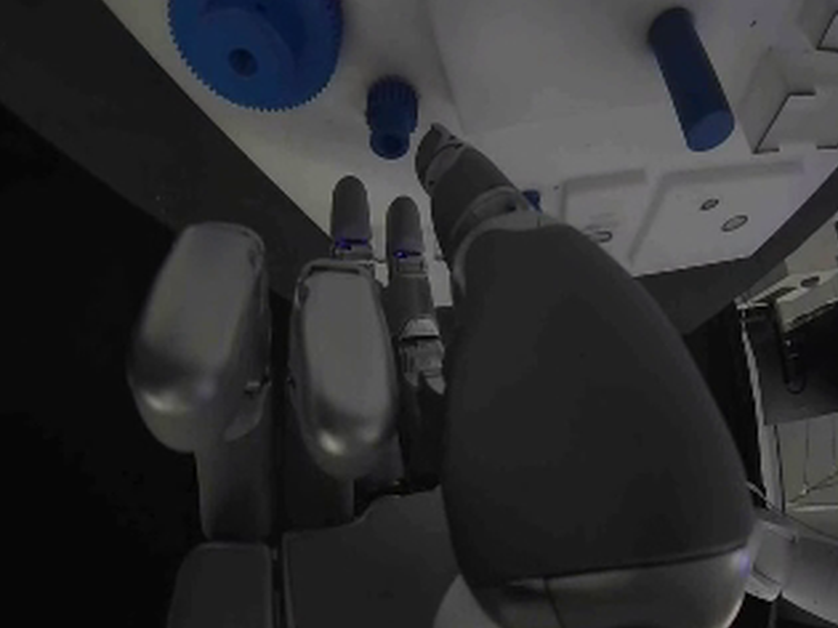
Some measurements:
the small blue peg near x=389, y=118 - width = 2.0cm
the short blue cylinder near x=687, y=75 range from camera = 9.0cm
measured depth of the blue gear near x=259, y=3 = 8.4cm
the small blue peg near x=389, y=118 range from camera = 12.8cm
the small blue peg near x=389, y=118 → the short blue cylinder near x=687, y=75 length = 10.4cm
